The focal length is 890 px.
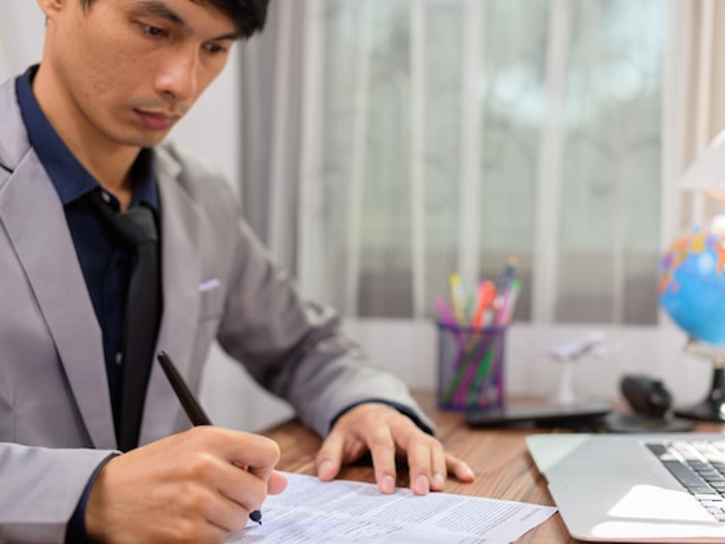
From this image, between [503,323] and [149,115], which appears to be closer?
[149,115]

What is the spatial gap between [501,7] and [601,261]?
0.47 m

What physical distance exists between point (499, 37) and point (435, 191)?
0.94 feet

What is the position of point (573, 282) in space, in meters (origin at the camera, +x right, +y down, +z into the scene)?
(0.36, 0.02, 1.52)

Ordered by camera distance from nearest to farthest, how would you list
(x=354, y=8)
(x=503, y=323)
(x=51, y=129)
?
(x=51, y=129) → (x=503, y=323) → (x=354, y=8)

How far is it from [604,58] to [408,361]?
0.62 meters

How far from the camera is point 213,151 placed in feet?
5.23

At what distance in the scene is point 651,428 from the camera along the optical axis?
113 cm

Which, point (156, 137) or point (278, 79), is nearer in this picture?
point (156, 137)

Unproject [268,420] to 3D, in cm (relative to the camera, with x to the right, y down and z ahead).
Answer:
(-18, 28, 167)

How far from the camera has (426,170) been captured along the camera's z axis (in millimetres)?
1580

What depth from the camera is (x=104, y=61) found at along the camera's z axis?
0.98 metres

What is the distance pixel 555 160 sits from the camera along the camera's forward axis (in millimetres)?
1499

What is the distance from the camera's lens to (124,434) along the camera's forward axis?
3.36ft

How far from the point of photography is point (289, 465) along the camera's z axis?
3.20 ft

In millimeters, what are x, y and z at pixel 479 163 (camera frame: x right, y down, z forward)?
(205, -189, 1554)

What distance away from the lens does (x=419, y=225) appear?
1564mm

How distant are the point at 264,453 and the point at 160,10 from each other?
513mm

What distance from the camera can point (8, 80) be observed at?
40.8 inches

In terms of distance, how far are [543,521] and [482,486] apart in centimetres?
13

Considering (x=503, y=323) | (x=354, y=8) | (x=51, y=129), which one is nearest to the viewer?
(x=51, y=129)

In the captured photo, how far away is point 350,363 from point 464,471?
328mm

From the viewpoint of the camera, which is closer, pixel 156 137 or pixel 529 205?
pixel 156 137
